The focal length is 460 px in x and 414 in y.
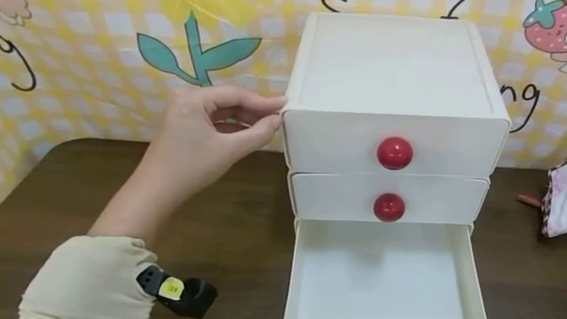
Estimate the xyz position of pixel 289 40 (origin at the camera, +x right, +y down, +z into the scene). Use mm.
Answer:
(10, -145, 549)

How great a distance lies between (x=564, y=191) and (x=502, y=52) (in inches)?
7.83

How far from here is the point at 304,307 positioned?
456mm

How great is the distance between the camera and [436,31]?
0.478 meters

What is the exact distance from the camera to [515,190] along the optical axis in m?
0.587

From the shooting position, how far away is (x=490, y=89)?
0.388 metres

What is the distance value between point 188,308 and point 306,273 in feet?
0.593

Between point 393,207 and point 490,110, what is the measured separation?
0.131m

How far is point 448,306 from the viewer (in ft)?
1.444

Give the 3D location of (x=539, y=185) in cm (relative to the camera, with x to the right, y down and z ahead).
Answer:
(35.0, 3.5, 58.0)

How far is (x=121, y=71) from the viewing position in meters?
0.602

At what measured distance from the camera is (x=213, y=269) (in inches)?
20.23

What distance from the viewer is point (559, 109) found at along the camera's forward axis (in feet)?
1.716

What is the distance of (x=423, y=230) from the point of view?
53.5 cm

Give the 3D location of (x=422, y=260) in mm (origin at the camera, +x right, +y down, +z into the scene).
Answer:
(154, 126, 490)
